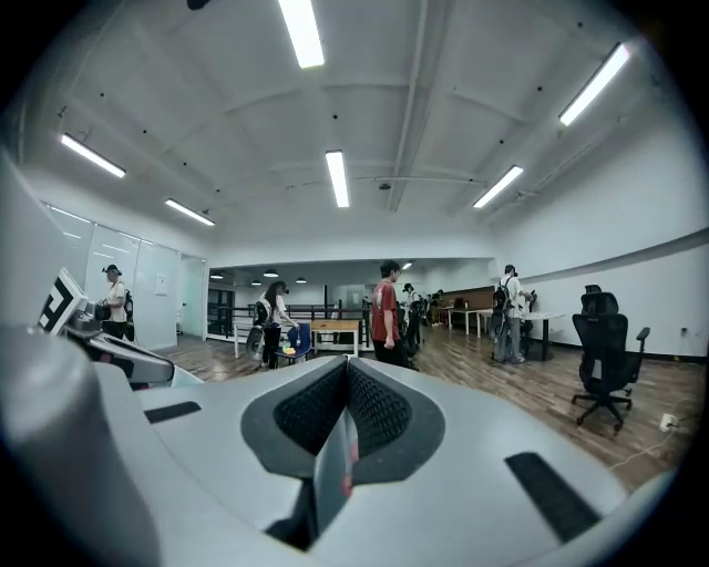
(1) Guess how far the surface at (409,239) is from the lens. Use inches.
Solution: ~153.6 inches
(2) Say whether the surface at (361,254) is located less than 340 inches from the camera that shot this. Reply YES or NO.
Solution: YES
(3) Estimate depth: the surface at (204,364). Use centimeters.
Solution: ~225.5 centimeters
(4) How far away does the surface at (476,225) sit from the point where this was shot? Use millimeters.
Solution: ~3755 millimeters
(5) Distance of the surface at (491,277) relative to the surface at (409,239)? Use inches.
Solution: ~102.6 inches
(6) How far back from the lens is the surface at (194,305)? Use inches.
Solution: ~148.9 inches
